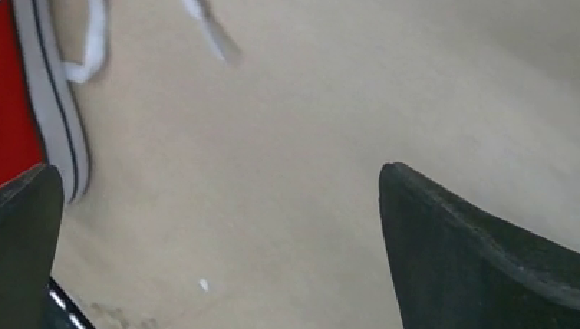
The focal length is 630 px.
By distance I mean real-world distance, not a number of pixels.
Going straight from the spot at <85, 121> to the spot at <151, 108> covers 5 centimeters.
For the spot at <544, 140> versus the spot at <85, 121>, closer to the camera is the spot at <544, 140>.
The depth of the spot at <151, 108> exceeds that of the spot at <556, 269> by 18 centimeters.
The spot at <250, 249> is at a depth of 27 centimeters.
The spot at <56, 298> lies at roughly 37 centimeters from the camera.
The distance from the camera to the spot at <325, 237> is 25 centimeters.
